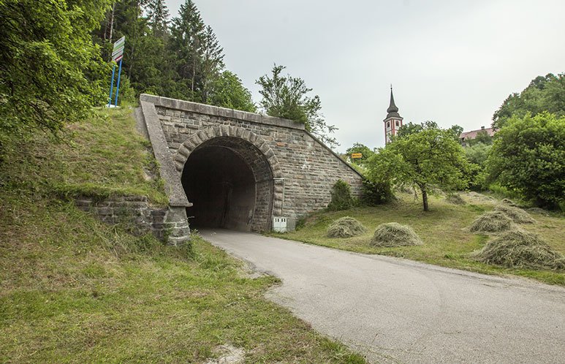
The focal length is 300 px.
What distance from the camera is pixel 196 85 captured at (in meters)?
33.1

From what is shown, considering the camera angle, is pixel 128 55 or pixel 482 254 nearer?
pixel 482 254

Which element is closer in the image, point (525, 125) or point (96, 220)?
point (96, 220)

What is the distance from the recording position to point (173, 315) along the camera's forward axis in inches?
126

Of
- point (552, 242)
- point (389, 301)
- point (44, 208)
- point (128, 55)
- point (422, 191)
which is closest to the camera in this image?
point (389, 301)

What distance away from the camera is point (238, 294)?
407cm

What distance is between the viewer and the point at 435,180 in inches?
467

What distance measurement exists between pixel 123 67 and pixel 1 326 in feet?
87.2

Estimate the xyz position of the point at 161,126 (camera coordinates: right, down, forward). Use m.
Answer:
(-4.27, -1.94, 10.45)

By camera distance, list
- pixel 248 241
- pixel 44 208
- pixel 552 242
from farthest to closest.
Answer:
pixel 248 241 → pixel 552 242 → pixel 44 208

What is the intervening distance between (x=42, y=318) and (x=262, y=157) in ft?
35.2

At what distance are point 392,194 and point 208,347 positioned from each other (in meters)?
14.1

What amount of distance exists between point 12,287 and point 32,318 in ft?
2.90

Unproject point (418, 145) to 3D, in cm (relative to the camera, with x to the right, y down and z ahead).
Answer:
(557, -151, 1216)

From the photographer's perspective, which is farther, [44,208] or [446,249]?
[446,249]

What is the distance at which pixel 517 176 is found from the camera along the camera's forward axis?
13016mm

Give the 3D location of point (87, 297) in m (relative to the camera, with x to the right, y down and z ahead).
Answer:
(-2.35, 1.40, 3.58)

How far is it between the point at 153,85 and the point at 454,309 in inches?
1063

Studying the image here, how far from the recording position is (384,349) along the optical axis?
249 centimetres

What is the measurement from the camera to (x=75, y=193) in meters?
5.69

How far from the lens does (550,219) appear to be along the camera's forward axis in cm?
1032

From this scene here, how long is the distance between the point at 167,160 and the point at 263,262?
13.0ft

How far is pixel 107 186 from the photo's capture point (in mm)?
6191
